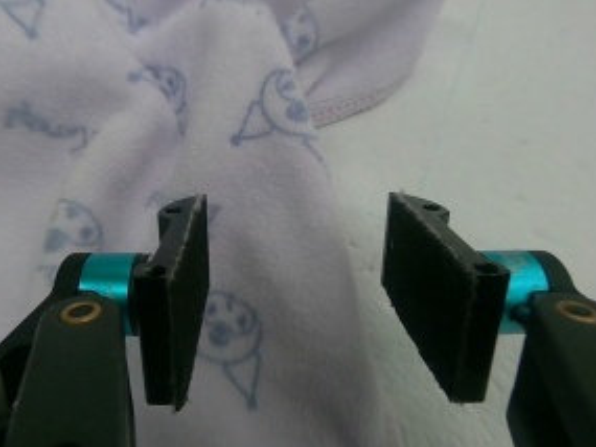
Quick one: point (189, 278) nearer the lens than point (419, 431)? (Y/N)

Y

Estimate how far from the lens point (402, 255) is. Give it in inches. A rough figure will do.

4 inches

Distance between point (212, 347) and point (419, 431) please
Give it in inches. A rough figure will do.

2 inches

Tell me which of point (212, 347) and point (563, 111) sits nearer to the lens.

point (212, 347)

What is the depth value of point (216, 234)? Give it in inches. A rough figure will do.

4 inches

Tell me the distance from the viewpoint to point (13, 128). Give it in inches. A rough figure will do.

4 inches

